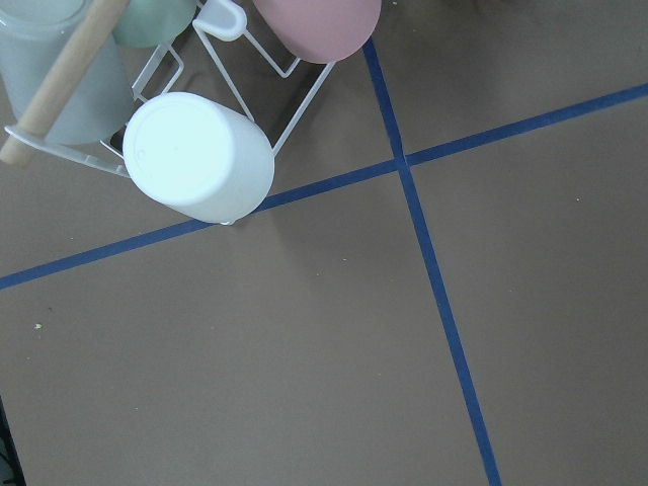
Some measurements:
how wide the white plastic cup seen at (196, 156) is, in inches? 2.3 inches
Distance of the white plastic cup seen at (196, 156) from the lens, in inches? 9.3 inches
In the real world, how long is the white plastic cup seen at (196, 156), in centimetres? 8.7 centimetres
